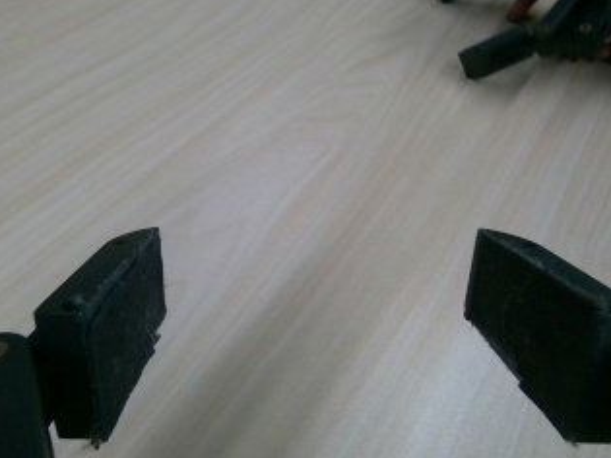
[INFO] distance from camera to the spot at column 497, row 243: 9.1 cm
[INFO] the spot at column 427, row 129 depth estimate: 26.4 cm
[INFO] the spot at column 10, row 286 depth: 16.9 cm
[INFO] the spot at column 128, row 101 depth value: 22.9 cm
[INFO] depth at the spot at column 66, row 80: 22.8 cm
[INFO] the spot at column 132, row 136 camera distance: 21.8 cm
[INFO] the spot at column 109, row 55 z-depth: 24.4 cm
